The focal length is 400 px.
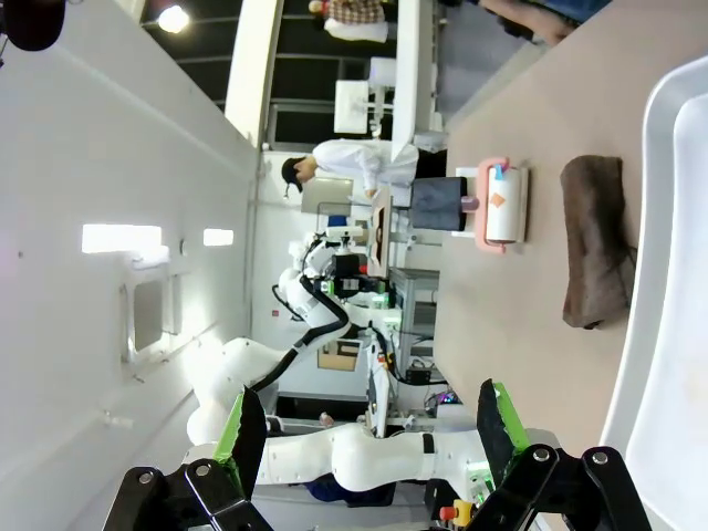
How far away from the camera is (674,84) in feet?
0.698

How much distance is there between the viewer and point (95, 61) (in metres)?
1.821

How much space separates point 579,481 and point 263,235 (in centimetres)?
589.6

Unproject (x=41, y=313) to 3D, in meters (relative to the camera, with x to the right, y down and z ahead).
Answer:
(-1.611, 0.204, 1.640)

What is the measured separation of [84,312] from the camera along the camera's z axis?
202.8 cm

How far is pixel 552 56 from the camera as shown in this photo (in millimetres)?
441

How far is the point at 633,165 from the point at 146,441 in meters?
3.340

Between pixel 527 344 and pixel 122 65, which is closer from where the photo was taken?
pixel 527 344

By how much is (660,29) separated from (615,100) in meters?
0.099

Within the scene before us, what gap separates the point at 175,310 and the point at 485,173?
3.329 m

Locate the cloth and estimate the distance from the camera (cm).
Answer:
(597, 245), 32.2 cm

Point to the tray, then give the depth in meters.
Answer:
(664, 278), 0.257 meters

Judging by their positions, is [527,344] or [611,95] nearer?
[611,95]

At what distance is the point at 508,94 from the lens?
60.2cm

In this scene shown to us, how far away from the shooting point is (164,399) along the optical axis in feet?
10.012

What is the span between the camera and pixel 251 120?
535.2 cm

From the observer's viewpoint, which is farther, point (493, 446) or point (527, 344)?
point (527, 344)

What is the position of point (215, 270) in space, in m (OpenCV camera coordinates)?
(-1.551, -0.040, 4.358)

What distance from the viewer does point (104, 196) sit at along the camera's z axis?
2.198 metres
